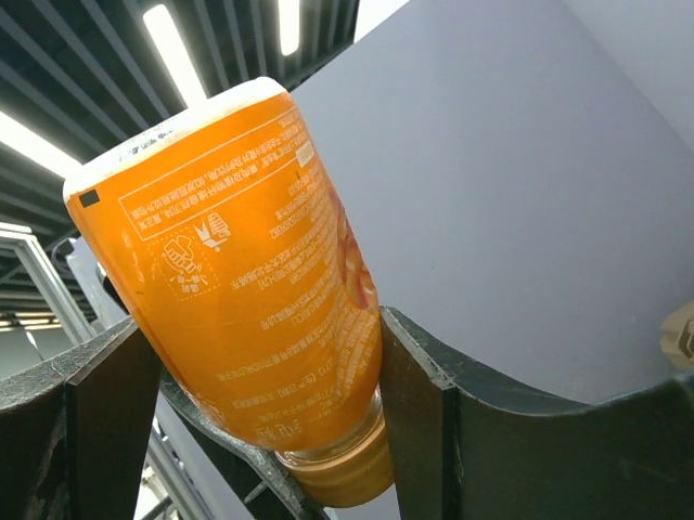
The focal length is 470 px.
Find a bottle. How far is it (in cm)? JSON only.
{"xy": [204, 206], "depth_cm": 10.1}
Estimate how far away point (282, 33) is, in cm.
275.5
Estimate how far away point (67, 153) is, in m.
2.61
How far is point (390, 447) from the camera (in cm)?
12.3
